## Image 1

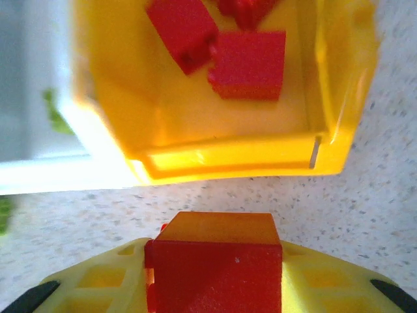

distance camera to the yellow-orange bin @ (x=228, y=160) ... 5.5 inches
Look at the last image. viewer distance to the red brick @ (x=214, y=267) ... 3.0 inches
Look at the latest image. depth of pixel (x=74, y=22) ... 4.5 inches
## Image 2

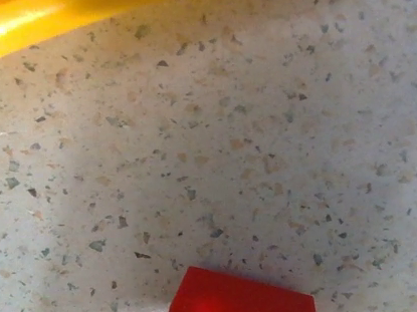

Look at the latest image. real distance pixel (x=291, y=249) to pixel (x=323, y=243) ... 0.3 inches
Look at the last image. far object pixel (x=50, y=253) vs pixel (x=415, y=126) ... Pixel (x=50, y=253)
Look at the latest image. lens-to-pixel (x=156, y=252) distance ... 4.0 inches
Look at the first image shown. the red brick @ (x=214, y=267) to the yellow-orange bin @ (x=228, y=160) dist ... 2.8 inches
